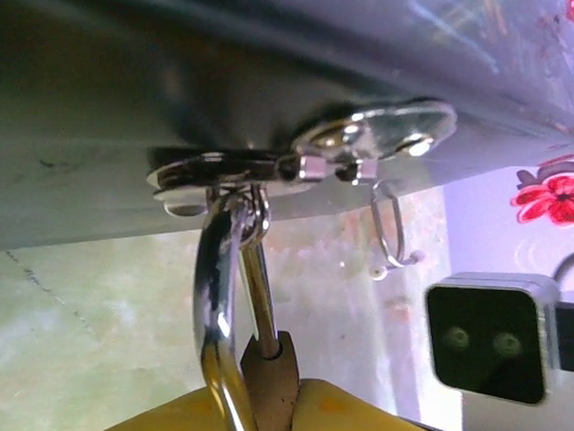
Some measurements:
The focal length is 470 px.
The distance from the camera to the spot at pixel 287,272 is 0.249 m.
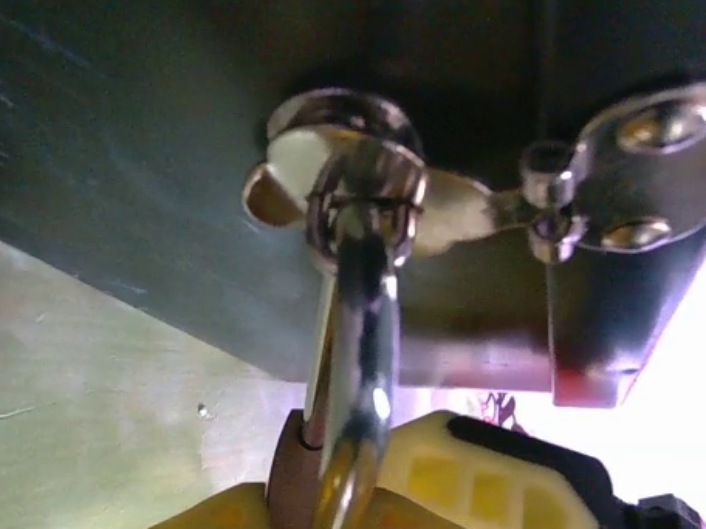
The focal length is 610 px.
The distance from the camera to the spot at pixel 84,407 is 0.095 m.
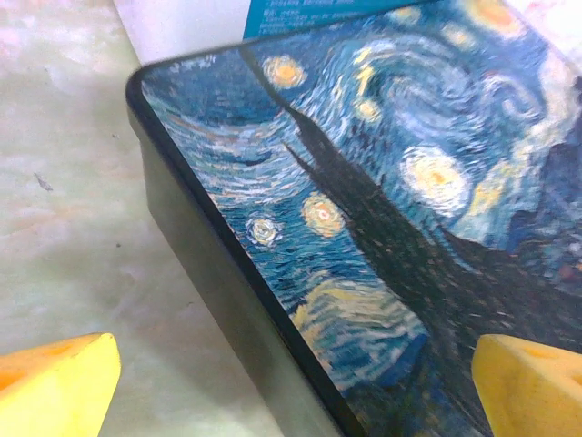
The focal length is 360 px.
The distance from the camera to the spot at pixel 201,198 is 0.109 m.
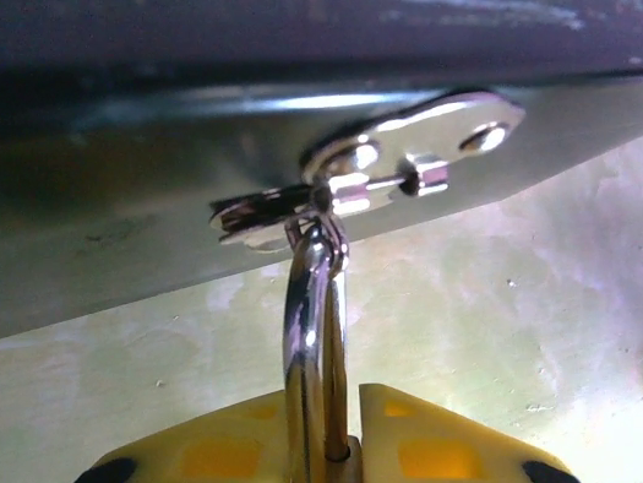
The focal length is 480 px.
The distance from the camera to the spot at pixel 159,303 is 0.121 m.
